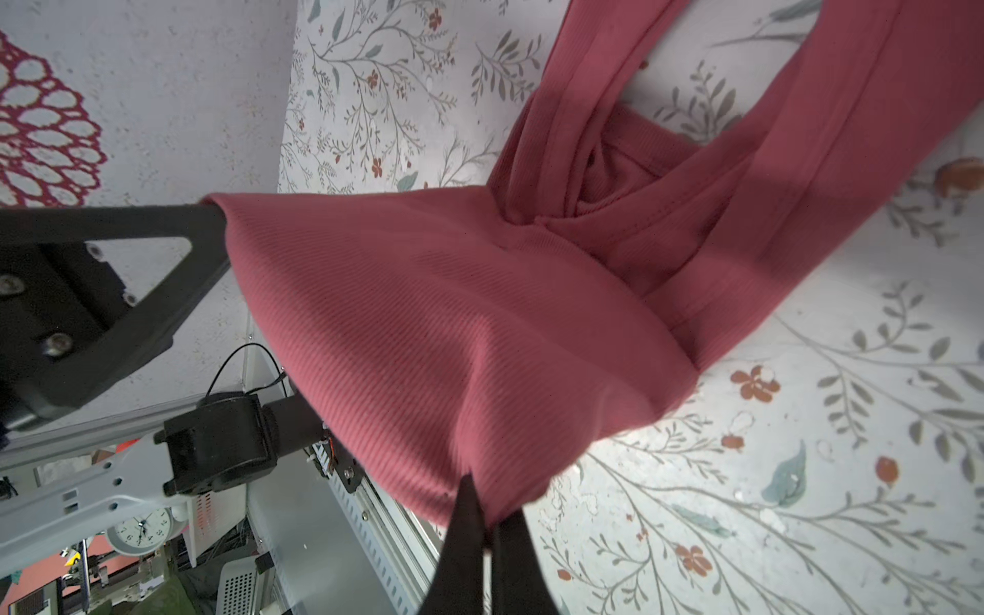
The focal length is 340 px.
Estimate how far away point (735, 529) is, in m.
0.167
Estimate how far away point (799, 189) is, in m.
0.131
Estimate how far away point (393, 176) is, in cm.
31.8
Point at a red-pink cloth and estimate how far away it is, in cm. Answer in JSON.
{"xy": [425, 362], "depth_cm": 9.8}
